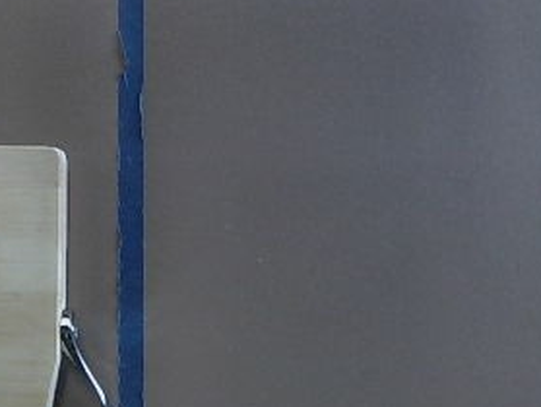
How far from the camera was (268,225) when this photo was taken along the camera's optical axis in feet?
1.15

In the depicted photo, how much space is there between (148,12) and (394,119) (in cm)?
10.4

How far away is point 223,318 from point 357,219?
64 mm

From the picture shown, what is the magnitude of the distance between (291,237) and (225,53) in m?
0.08

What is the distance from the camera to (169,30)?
35.0cm

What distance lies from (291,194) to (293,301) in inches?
1.62

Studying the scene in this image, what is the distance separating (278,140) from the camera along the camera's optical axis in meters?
0.35

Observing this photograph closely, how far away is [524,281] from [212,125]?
0.433 ft

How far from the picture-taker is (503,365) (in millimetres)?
357

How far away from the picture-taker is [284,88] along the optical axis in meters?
0.35

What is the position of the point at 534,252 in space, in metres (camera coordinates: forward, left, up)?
(0.358, -0.098, -0.018)

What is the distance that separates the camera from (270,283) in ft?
1.15

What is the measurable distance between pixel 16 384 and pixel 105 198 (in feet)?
0.26

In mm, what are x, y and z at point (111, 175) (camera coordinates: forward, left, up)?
(348, 62, 11)

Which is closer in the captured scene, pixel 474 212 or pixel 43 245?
pixel 43 245

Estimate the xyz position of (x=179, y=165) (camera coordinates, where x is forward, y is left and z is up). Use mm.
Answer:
(350, 36, 15)

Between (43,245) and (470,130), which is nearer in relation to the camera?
(43,245)

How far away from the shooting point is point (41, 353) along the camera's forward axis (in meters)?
0.33

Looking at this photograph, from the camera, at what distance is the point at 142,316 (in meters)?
0.35

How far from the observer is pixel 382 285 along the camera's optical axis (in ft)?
1.16
